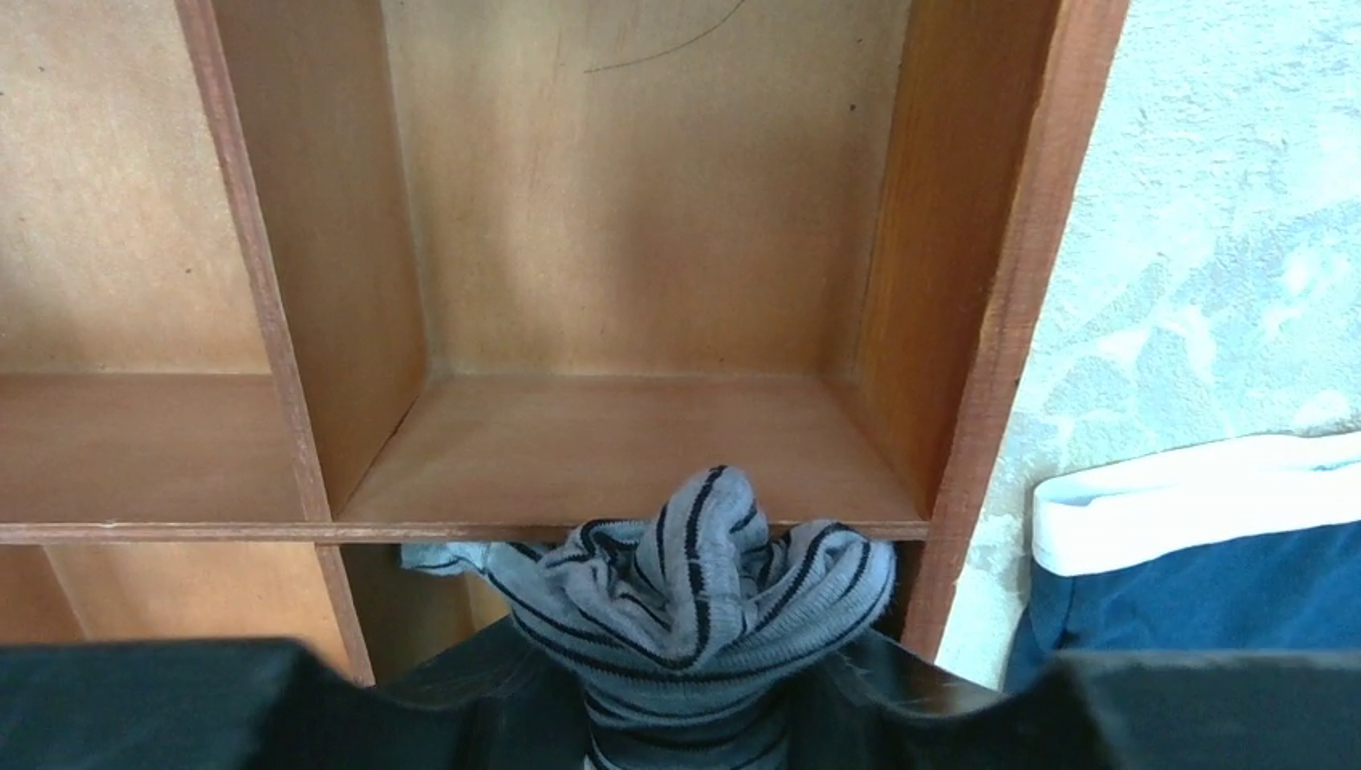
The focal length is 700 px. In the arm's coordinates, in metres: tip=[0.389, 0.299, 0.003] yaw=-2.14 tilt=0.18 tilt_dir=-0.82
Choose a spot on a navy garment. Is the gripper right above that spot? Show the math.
Navy garment: at (1198, 541)
Going straight down, the gripper lands at: (681, 563)
Offset right in the image ≈ 0.104 m
Offset up in the image ≈ 0.008 m
Image right, in the arm's axes = (cos(yaw), sin(yaw)) = (cos(-2.14), sin(-2.14)) = (-0.539, -0.842)
Image up, in the arm's axes = (-sin(yaw), cos(yaw)) = (0.842, -0.539)
Move = offset right × image right + offset up × image up = 0.104 × (-0.539, -0.842) + 0.008 × (0.842, -0.539) = (-0.049, -0.092) m
Goal = tip + move = (0.389, 0.299) + (-0.049, -0.092) = (0.340, 0.207) m
Length of the move = √((-0.049)² + (-0.092)²) = 0.104 m
Lined up (within 0.02 m)? 0.104 ≥ 0.02, so no
